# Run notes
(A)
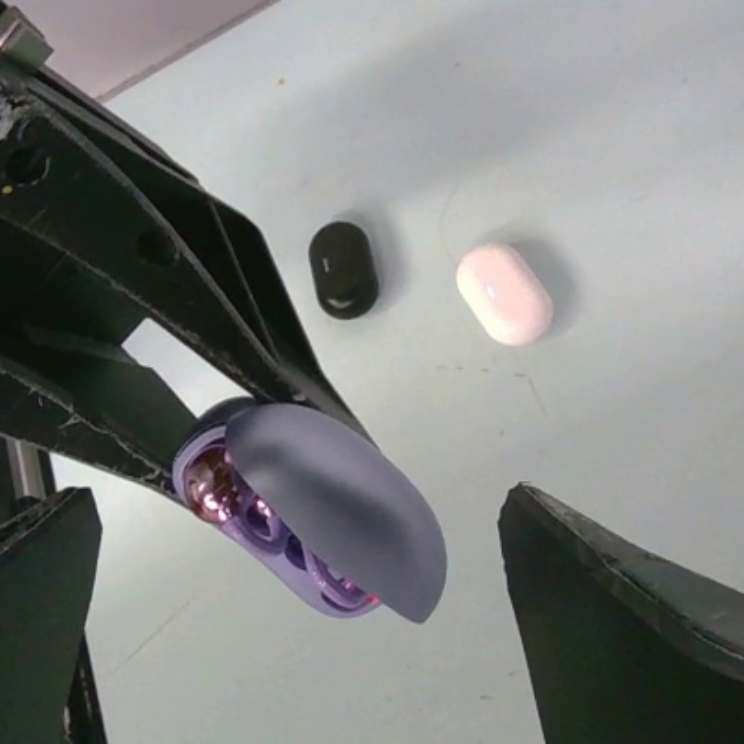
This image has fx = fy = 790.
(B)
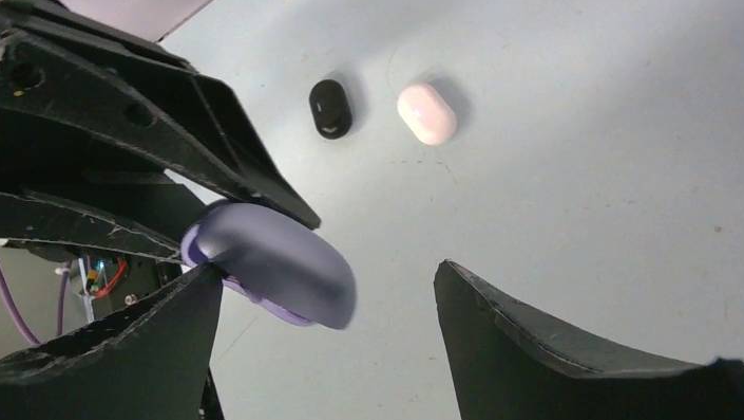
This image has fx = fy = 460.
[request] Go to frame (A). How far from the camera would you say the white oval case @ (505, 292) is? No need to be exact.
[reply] approx. 44 cm
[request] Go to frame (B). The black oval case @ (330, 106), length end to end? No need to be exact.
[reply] approx. 6 cm
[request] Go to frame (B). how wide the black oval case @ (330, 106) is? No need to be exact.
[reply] approx. 4 cm
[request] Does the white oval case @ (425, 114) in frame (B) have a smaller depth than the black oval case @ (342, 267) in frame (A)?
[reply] yes
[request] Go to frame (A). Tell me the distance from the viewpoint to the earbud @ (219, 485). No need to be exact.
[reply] approx. 18 cm
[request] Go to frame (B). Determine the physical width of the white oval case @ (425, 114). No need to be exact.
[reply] approx. 4 cm
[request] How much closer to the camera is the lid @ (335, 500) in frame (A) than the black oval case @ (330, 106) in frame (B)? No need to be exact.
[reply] 31 cm
